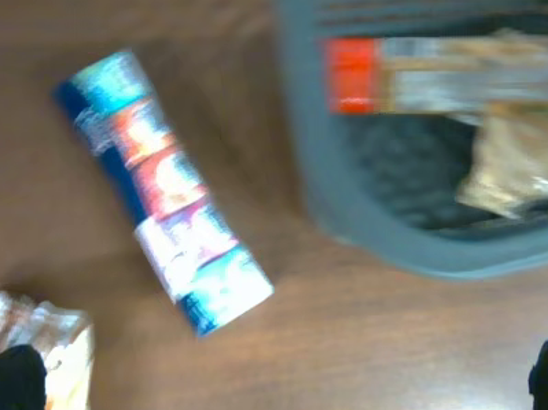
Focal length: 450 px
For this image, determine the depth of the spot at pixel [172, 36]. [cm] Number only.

50.3

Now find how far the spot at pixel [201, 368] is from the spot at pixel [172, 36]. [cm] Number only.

35.3

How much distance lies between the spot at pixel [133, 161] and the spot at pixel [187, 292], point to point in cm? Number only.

12.7

